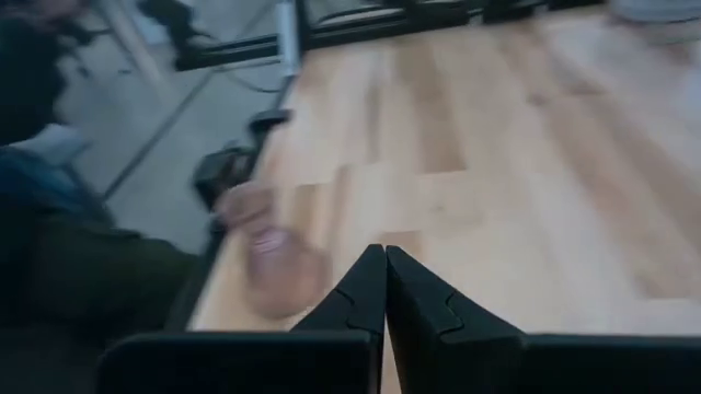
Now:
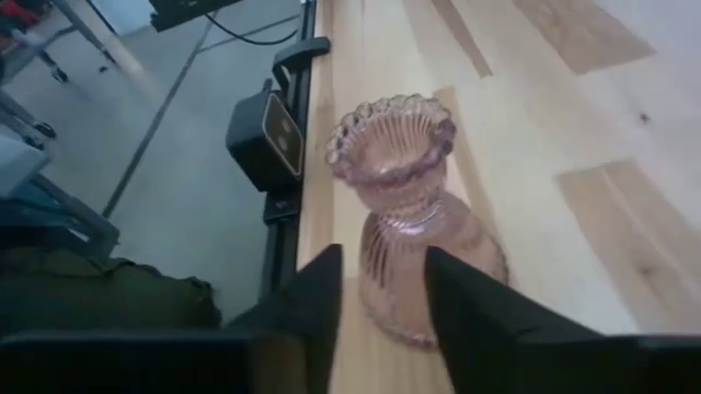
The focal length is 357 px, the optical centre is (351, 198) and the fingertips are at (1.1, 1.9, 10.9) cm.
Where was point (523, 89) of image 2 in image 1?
[388, 176]
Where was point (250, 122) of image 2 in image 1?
[209, 172]
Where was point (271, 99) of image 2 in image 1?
[225, 158]
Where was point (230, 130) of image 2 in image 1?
[196, 175]
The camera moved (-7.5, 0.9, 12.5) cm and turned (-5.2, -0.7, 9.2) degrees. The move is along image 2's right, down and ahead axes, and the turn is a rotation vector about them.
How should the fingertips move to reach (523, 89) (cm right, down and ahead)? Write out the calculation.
Match in image 1: (388, 176)
Lens distortion: small
With the camera's turn undone = (388, 176) rotated by (5.2, 0.7, -9.2) degrees = (386, 137)
Disparity in x = 386 − 523 = -137 px
Pixels from centre = 386 − 351 = 35 px
Depth = (focal length × move right − pixels from centre × move ahead) ÷ disparity = (357 × (-7.5) − 35 × 12.5) ÷ (-137) = (-2677.5 − 437.5) ÷ (-137) = -3115 ÷ (-137) = 22.7 cm
Right of the camera = (x − centre x) × depth ÷ focal length = (523 − 351) × 22.7 ÷ 357 = 10.9 cm
Down from the camera = (y − centre y) × depth ÷ focal length = (89 − 198) × 22.7 ÷ 357 = -6.9 cm
From the fingertips = (right, down, depth) − fingertips = (10.9, -6.9, 22.7) − (1.1, 1.9, 10.9) = (9.8, -8.8, 11.8) cm
Would the fingertips close on that exact spot? no
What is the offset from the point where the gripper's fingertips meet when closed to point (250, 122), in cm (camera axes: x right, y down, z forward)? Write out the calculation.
Match in image 1: (209, 172)
Lens distortion: too large to triangulate
Estimated depth ≈ 20.4 cm
Right of the camera = (x − centre x) × depth ÷ focal length = (250 − 351) × 20.4 ÷ 357 = -5.8 cm
Down from the camera = (y − centre y) × depth ÷ focal length = (122 − 198) × 20.4 ÷ 357 = -4.3 cm
From the fingertips = (right, down, depth) − fingertips = (-5.8, -4.3, 20.4) − (1.1, 1.9, 10.9) = (-6.9, -6.2, 9.5) cm
Would the fingertips close on that exact spot? no
